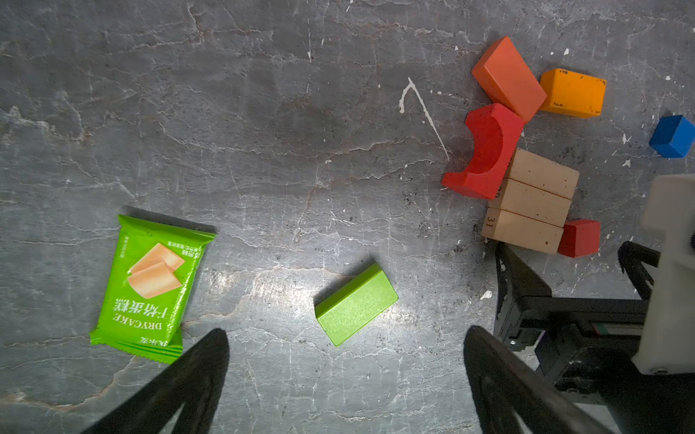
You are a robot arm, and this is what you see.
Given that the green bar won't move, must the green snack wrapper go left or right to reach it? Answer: right
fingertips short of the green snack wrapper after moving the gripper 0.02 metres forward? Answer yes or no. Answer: yes
